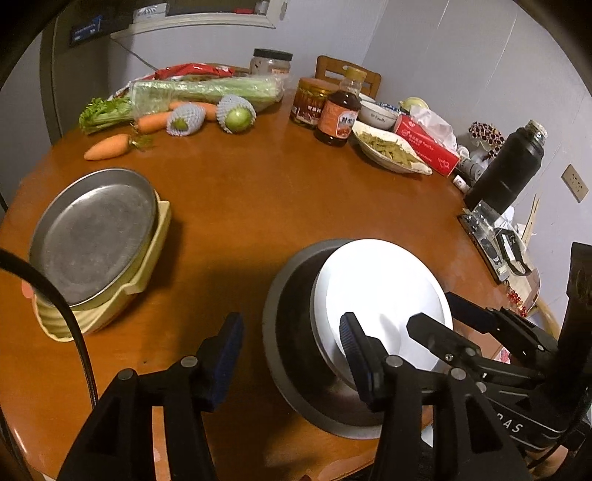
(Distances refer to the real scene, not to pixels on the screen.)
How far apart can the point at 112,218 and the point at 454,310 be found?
30.6cm

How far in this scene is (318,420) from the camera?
0.099 meters

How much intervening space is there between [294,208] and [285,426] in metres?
0.212

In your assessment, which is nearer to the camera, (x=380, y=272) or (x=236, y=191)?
(x=380, y=272)

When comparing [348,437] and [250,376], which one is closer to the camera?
[348,437]

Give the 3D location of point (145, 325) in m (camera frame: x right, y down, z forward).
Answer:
(-0.112, 0.050, 0.141)

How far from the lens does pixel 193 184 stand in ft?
0.767

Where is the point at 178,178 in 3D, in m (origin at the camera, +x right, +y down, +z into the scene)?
(-0.137, -0.095, 0.234)

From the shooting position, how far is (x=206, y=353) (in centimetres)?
8.5

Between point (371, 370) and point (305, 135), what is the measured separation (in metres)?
0.402

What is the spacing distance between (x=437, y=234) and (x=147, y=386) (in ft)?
1.236

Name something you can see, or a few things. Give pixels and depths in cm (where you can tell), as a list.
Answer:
- round wooden table (259, 207): 23.6 cm
- round metal plate (93, 237)
- white plate (385, 289): 15.7 cm
- wider grey steel dish (292, 296): 14.1 cm
- yellow ribbed dish (148, 266): 11.6 cm

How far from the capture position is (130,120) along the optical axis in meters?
0.298

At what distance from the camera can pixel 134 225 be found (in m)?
0.152

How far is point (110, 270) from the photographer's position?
0.426 feet

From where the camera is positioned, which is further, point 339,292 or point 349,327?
point 339,292

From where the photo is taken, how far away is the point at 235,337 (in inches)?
3.98

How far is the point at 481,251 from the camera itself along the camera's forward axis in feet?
1.023
